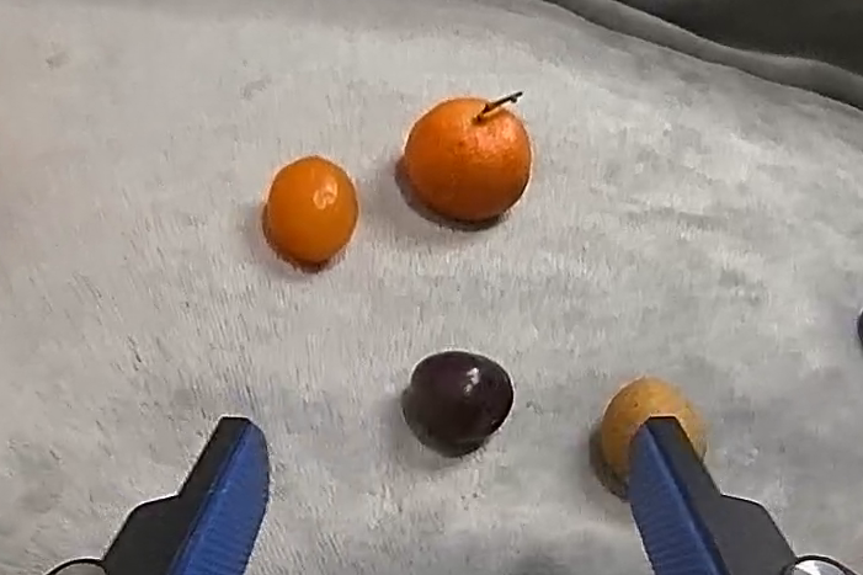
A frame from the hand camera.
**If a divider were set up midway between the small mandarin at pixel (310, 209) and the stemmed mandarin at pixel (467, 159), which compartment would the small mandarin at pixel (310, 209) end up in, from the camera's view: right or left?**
Left.

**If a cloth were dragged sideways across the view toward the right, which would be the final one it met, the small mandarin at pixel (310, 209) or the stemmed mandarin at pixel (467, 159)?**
The stemmed mandarin.

